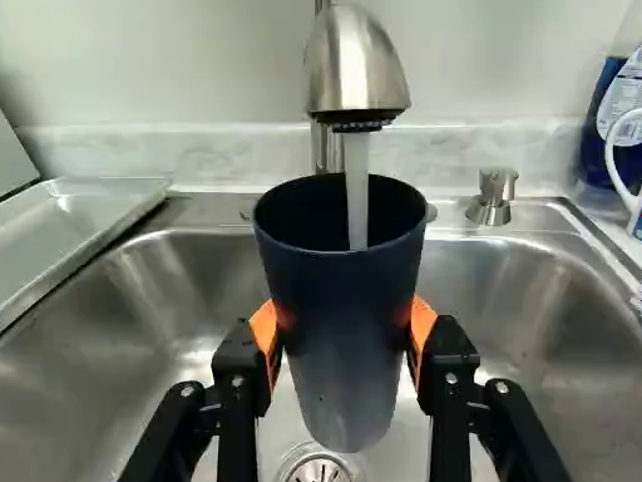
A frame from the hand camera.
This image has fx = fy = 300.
The distance from the sink near x=179, y=295 to the tray near x=34, y=260 is 16.2 cm.
In this image, the depth of the tray near x=34, y=260 is roughly 37.0 cm.
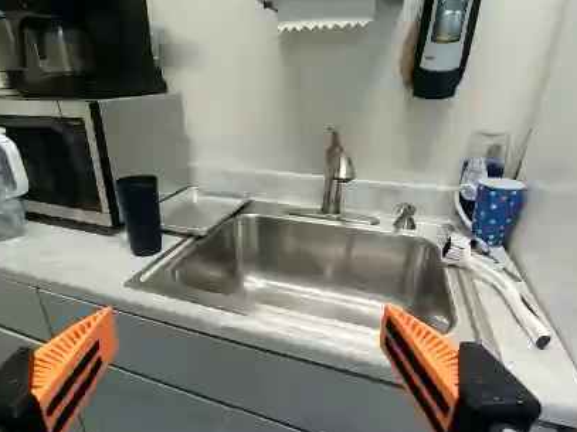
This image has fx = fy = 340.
The distance from the tray near x=202, y=213 to the dark cup near x=139, y=216 is 28.7 cm.
In this image, the depth of the tray near x=202, y=213 is roughly 99.2 cm.
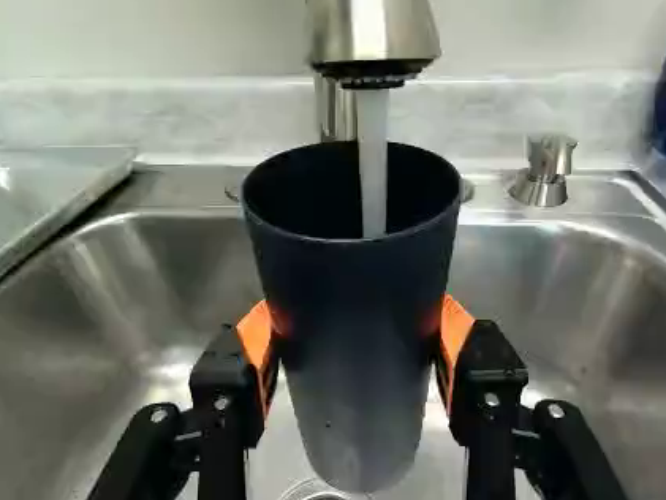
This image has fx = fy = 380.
The distance from point x=119, y=404 to point x=73, y=293 is 13.7 cm.
In this image, the depth of the sink near x=554, y=288 is roughly 35.4 cm.
